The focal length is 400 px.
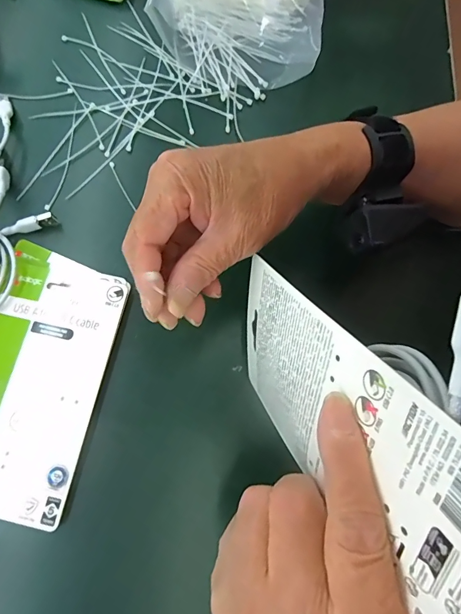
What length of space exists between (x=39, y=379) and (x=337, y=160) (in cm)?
26.3

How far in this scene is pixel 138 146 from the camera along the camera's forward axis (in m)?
0.36

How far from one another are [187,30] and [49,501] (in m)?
0.43

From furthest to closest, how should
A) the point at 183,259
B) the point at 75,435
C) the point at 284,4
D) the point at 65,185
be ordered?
the point at 284,4 > the point at 65,185 > the point at 75,435 > the point at 183,259

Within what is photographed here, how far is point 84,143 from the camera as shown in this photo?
1.175 feet

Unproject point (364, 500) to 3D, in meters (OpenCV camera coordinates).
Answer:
(0.050, 0.072, 0.159)

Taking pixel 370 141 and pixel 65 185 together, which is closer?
pixel 370 141

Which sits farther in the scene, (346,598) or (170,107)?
(170,107)

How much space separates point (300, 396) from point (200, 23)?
0.38m

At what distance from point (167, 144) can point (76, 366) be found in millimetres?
214

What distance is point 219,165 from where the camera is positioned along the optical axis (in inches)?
8.50

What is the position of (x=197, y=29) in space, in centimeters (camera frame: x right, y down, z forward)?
(-3.4, -28.3, 38.5)

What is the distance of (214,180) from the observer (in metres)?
0.21

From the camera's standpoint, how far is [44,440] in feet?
0.95

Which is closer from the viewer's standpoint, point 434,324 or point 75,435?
point 75,435

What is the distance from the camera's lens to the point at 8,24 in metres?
0.39

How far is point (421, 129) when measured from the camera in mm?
278

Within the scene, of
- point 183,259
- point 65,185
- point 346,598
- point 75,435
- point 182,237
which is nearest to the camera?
point 346,598

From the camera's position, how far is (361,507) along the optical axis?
0.518 feet

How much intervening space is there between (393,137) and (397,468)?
205 millimetres

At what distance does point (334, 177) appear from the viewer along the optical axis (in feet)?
0.81

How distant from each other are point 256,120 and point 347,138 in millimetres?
160

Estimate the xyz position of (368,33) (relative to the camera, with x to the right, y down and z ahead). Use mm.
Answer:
(142, -282, 398)
